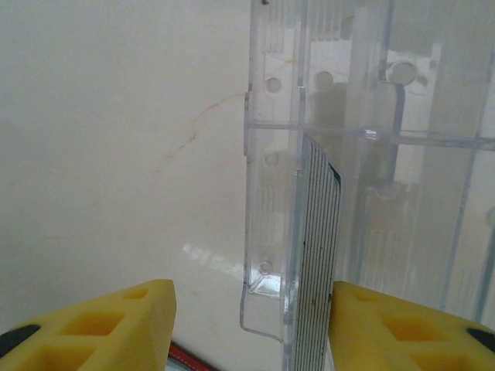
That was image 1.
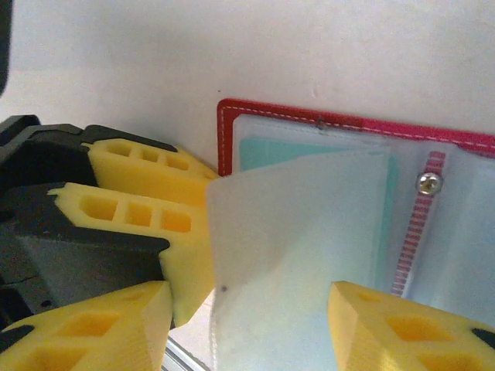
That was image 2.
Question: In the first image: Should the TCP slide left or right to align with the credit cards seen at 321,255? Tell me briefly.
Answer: right

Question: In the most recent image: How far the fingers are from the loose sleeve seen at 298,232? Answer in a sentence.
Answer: I estimate 1 inch.

